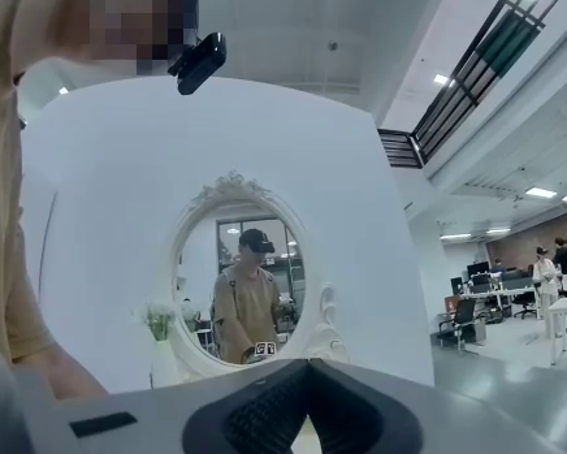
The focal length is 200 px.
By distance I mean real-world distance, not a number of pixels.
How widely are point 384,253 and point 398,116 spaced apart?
476.2 centimetres

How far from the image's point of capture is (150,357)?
1.618 ft

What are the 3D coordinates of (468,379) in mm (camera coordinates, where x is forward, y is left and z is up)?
(1353, -2339, -1869)

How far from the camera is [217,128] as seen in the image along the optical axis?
0.889 metres

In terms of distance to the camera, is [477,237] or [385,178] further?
[477,237]

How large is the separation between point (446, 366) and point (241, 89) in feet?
13.101

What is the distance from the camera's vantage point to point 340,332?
54.1 centimetres

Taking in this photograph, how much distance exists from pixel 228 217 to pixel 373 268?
56.6cm

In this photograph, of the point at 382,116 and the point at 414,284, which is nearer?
the point at 414,284

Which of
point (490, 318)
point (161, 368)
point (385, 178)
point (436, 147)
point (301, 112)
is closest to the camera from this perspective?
point (161, 368)

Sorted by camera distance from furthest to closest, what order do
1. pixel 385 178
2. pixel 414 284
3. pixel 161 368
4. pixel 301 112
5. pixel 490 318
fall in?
1. pixel 490 318
2. pixel 301 112
3. pixel 385 178
4. pixel 414 284
5. pixel 161 368

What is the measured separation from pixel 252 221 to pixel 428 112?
371.7cm

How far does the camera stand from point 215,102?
978 mm

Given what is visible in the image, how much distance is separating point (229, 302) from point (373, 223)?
2.001 feet

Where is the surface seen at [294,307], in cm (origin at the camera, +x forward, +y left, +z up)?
(62.3, -3.3, -27.0)

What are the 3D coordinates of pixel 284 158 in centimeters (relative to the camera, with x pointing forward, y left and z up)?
(81.2, 0.1, 28.5)

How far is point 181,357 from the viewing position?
1.644 feet

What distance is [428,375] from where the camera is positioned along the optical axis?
474 mm

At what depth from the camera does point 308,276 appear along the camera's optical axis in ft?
2.059

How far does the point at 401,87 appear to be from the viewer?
331.0 cm

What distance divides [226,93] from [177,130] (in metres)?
0.354

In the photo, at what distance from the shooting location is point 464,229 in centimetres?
372.5

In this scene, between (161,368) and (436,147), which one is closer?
(161,368)
